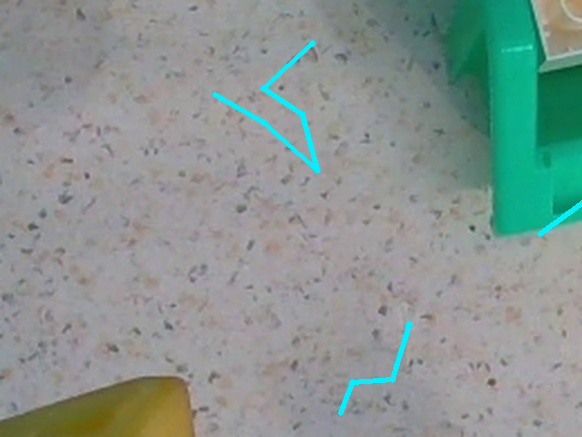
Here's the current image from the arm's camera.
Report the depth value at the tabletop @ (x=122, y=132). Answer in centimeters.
The distance between the lens and the tabletop @ (x=122, y=132) is 27.3 cm.

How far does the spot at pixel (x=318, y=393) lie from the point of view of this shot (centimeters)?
The spot at pixel (x=318, y=393) sits 26.3 cm from the camera.

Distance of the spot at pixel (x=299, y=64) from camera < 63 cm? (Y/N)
Y

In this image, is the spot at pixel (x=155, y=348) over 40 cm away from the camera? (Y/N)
N

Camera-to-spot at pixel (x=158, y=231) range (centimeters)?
Along the camera's viewing axis, the spot at pixel (x=158, y=231) is 27.0 cm out.

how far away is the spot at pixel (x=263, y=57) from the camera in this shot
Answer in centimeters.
By my estimate, the spot at pixel (x=263, y=57) is 27.1 cm from the camera.

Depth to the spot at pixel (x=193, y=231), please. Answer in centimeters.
The z-distance from the camera to the spot at pixel (x=193, y=231) is 26.9 cm.

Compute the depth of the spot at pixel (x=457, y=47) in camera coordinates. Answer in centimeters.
Along the camera's viewing axis, the spot at pixel (x=457, y=47) is 24.5 cm out.

